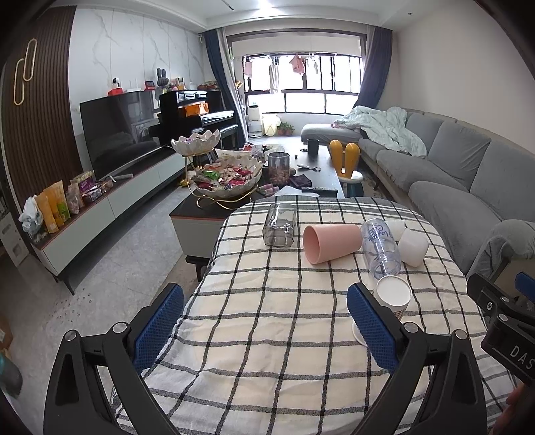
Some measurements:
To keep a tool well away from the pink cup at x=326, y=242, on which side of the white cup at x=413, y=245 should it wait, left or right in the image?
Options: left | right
right

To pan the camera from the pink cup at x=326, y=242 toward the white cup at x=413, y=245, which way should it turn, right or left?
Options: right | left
right

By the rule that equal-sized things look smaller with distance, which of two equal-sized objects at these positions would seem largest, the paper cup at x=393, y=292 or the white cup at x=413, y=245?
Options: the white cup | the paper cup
the paper cup

